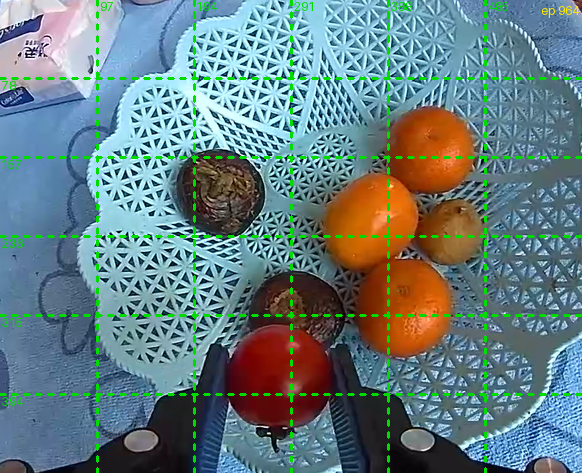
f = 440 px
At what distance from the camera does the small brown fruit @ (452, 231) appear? 169 millimeters.
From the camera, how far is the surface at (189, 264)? 201 millimeters.
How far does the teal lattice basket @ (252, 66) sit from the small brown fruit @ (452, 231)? 128 millimeters.
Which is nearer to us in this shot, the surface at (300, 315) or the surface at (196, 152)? The surface at (300, 315).
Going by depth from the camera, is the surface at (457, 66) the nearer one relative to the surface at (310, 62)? Yes.
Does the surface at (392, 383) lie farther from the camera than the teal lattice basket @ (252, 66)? No.
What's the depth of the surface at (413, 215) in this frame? 170 millimeters.
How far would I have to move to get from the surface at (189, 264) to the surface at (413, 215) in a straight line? 103 millimeters.
